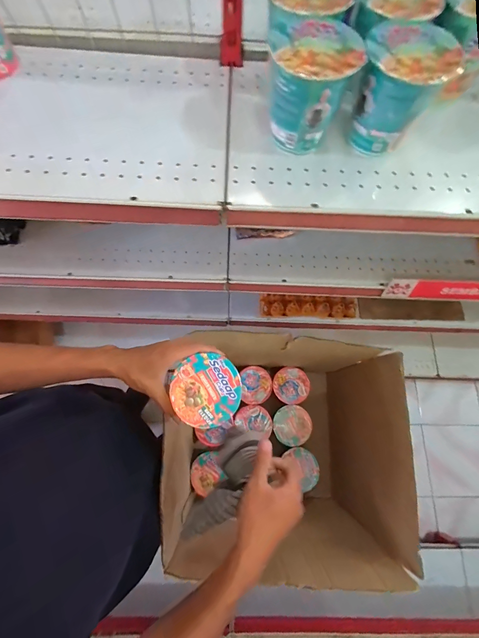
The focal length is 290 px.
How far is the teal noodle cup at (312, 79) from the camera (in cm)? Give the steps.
Edge pixels: (308, 19), (308, 153)
Actual size ~ 17.2 cm
Apparent size = 153 - 19 = 134 px
Depth = focal length * actual size / apparent size = 290 * 17.2 / 134 = 37.2 cm
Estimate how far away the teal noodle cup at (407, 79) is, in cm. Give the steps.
Edge pixels: (386, 20), (386, 152)
Actual size ~ 17.0 cm
Apparent size = 152 - 20 = 132 px
Depth = focal length * actual size / apparent size = 290 * 17.0 / 132 = 37.3 cm
